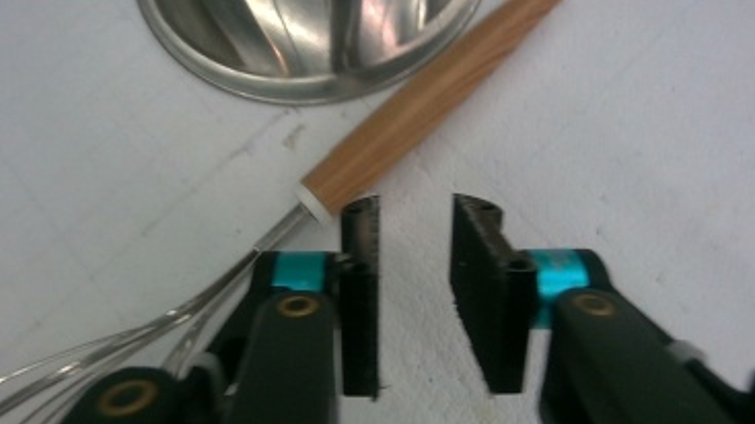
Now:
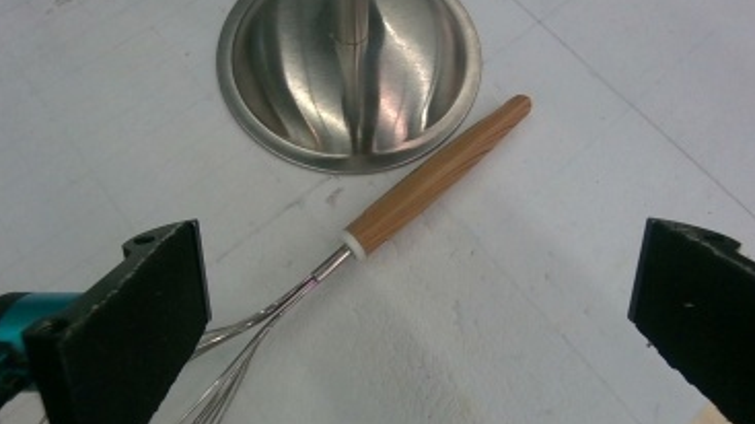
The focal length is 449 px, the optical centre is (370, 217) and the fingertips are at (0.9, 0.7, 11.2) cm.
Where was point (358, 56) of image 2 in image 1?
out of view
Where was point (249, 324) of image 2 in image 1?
[185, 316]
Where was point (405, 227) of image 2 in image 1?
[391, 171]
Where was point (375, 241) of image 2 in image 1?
[343, 195]
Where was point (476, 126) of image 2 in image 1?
[491, 16]
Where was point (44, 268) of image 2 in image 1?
out of view
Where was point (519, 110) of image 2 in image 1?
out of view
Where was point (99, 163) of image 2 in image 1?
out of view
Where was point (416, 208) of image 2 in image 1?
[401, 144]
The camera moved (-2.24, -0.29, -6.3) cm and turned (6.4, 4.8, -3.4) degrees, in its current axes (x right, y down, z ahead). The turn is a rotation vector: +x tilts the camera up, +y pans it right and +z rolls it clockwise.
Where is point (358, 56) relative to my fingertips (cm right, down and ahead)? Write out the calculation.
Same point in image 1: out of view, so can't triangulate
Depth ~ 24.5 cm
Right of the camera = (x - centre x) * depth / focal length = (358 - 370) * 24.5 / 449 = -0.7 cm
Down from the camera = (y - centre y) * depth / focal length = (56 - 217) * 24.5 / 449 = -8.8 cm
Offset = (right, down, depth) - fingertips = (-0.7, -8.8, 24.5) - (0.9, 0.7, 11.2) = (-1.6, -9.5, 13.3) cm
Between the fingers? no
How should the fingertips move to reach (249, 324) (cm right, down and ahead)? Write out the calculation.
Same point in image 1: (185, 316)
Lens distortion: small
Corrected for the turn = (185, 316) rotated by (-6.4, -4.8, 3.4) degrees = (125, 362)
Disparity in x = 125 - 249 = -124 px
Pixels from centre = 125 - 370 = -245 px
Depth = (focal length * move right - pixels from centre * move ahead) / disparity = (449 * (-2.24) - (-245) * (-6.3)) / (-124) = (-1005.76 - 1543.5) / (-124) = -2549.26 / (-124) = 20.6 cm
Right of the camera = (x - centre x) * depth / focal length = (249 - 370) * 20.6 / 449 = -5.6 cm
Down from the camera = (y - centre y) * depth / focal length = (324 - 217) * 20.6 / 449 = 4.9 cm
Offset = (right, down, depth) - fingertips = (-5.6, 4.9, 20.6) - (0.9, 0.7, 11.2) = (-6.5, 4.2, 9.4) cm
Between the fingers? no
